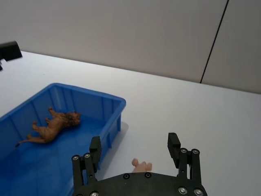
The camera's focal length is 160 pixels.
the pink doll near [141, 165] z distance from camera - 236 millimeters
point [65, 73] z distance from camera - 538 millimeters
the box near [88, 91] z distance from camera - 337 millimeters
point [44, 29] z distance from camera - 598 millimeters
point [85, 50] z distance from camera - 600 millimeters
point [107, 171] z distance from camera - 271 millimeters
